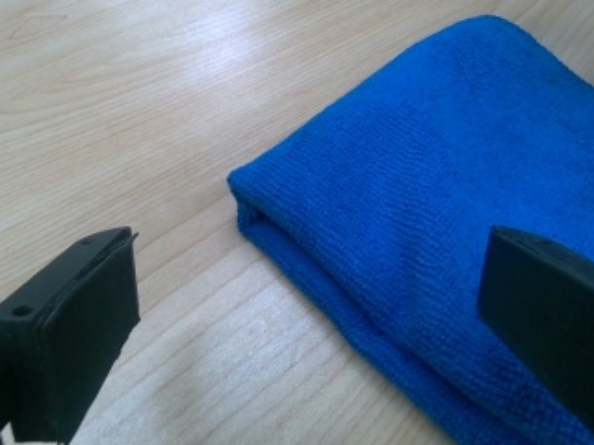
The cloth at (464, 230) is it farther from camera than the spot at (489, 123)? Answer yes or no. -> No.
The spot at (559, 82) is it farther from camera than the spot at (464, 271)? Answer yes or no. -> Yes.
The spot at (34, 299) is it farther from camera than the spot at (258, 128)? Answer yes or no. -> No.
